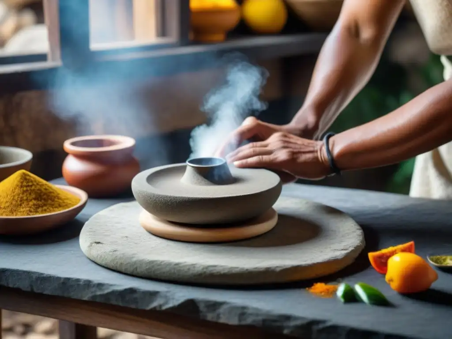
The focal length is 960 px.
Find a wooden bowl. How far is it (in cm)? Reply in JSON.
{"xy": [213, 23], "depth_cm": 285.2}
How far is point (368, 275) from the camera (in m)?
1.450
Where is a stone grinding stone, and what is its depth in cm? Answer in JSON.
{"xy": [228, 262], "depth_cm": 143.2}
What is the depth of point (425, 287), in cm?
138.2
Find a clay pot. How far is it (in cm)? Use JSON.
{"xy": [99, 164], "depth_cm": 185.9}
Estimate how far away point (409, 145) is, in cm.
165.9
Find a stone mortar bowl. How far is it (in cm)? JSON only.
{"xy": [206, 191], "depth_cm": 155.3}
